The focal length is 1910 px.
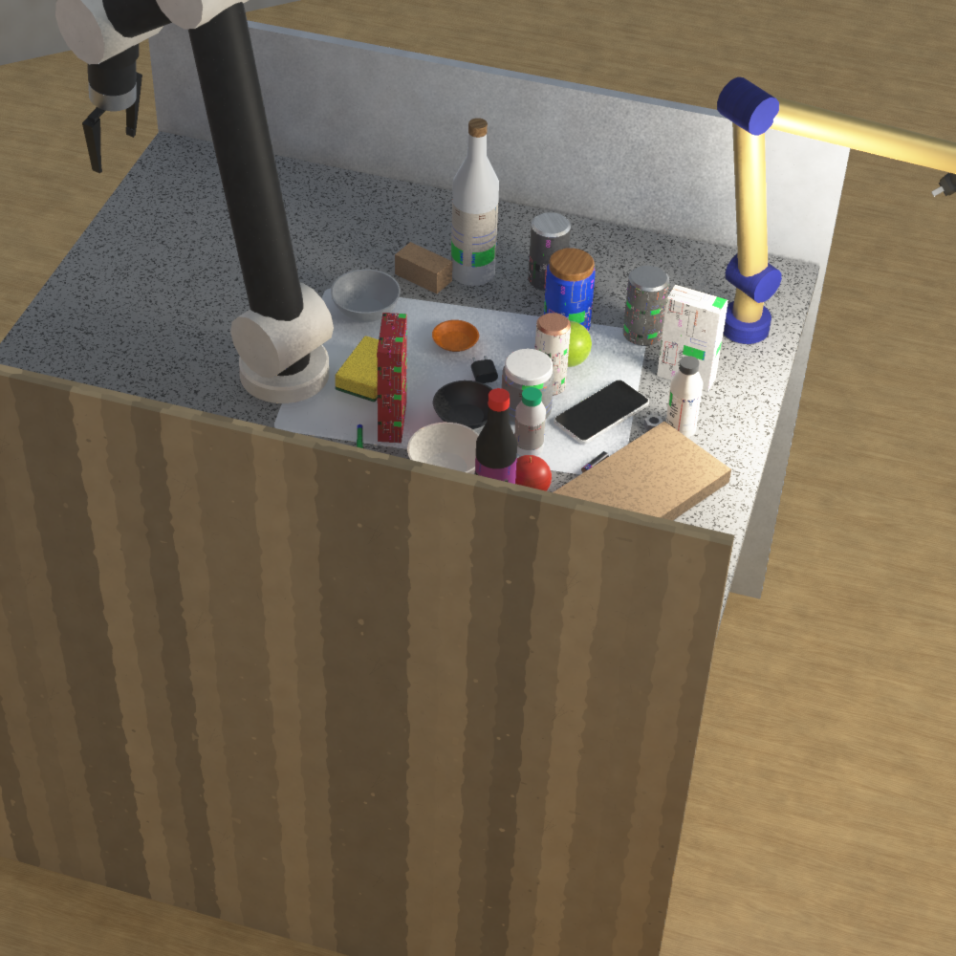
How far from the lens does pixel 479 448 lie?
9.008 feet

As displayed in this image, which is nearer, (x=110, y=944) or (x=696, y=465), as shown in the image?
(x=696, y=465)

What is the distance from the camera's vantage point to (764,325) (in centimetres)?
312.9

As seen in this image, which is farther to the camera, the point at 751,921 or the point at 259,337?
the point at 751,921

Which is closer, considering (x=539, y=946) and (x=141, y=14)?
(x=141, y=14)

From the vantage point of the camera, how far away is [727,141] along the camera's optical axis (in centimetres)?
320.7

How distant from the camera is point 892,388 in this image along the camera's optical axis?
173.49 inches

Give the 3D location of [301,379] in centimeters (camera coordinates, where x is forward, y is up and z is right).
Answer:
(299.8, 15.6, -27.7)

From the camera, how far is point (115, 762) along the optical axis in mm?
3107

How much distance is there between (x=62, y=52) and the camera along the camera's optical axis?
17.438ft

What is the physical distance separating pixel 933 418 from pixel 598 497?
1734mm

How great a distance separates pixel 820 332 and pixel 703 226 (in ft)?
4.20

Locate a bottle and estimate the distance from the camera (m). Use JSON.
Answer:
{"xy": [474, 212], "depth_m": 3.127}

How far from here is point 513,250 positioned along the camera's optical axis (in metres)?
3.31

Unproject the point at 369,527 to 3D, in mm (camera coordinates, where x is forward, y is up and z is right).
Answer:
(2535, -65, -144)

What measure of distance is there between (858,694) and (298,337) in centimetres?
145.5

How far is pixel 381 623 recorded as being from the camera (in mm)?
2664

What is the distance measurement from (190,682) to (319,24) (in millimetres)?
3026
